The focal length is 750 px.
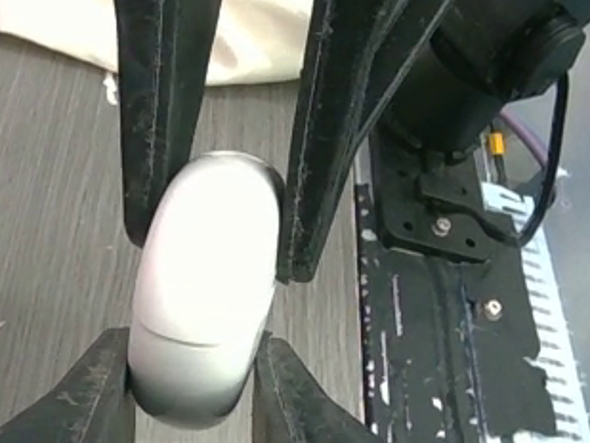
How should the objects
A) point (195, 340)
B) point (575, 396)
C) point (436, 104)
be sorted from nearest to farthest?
point (195, 340), point (575, 396), point (436, 104)

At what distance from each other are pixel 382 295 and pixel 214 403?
29.9 cm

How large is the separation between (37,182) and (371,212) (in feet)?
0.623

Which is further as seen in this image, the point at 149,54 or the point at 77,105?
the point at 77,105

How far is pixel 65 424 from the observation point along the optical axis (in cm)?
9.0

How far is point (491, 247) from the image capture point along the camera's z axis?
45.5 cm

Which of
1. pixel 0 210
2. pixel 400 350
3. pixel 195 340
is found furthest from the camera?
pixel 400 350

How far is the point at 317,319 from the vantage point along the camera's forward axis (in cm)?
38.2

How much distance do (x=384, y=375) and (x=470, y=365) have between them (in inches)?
2.11

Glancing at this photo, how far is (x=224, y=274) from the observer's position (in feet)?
0.365

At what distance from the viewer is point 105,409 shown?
9.8cm

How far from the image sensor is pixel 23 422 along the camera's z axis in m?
0.091

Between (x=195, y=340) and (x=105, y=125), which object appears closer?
(x=195, y=340)

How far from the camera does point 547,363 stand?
1.388ft

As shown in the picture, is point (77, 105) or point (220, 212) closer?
point (220, 212)

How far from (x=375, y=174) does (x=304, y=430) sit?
0.371 m

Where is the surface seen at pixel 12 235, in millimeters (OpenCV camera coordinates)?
(-132, 6, 339)

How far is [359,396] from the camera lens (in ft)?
1.196

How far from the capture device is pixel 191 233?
113mm

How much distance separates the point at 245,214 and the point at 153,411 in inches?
1.37

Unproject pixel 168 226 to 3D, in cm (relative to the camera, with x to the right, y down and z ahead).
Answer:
(-1.9, 0.1, 11.3)

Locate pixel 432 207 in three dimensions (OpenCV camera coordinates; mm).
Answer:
(79, -8, 454)

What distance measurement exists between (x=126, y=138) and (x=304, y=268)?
0.036 m
